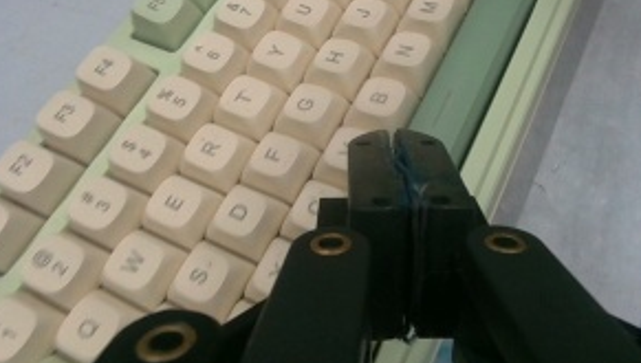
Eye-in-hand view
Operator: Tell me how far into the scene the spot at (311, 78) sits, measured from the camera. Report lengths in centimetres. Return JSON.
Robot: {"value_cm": 14.8}
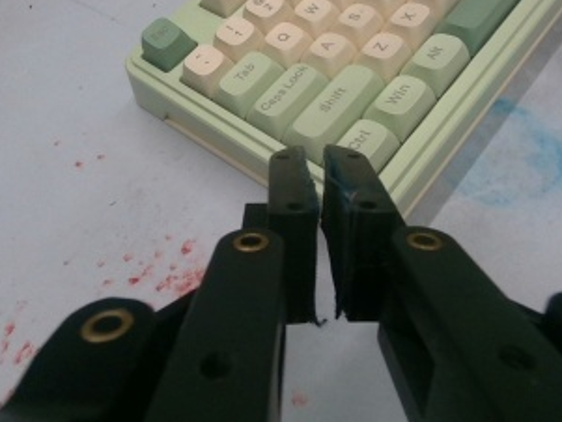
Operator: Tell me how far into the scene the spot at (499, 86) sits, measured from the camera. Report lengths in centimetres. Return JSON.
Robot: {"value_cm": 15.6}
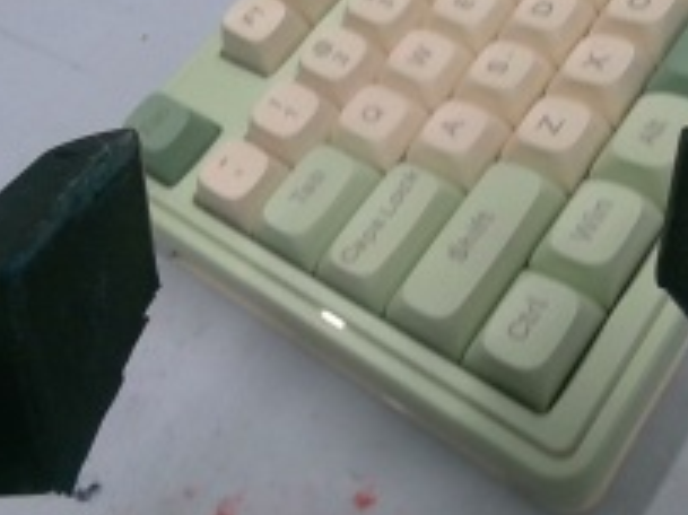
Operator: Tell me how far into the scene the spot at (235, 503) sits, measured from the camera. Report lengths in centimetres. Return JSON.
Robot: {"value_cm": 16.6}
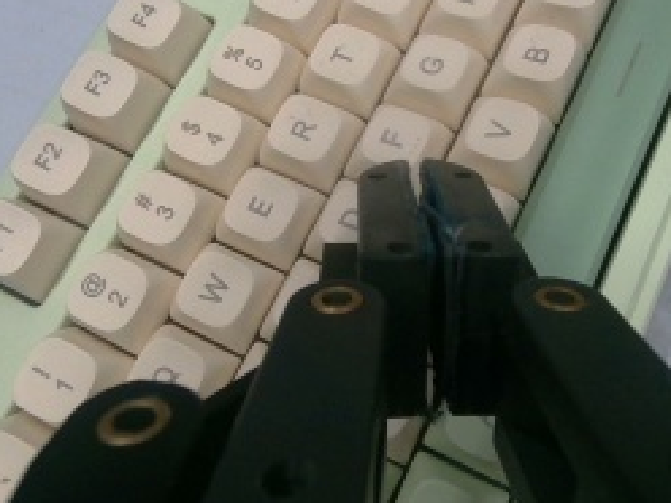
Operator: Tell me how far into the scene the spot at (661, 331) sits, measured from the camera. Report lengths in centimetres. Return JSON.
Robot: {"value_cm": 12.1}
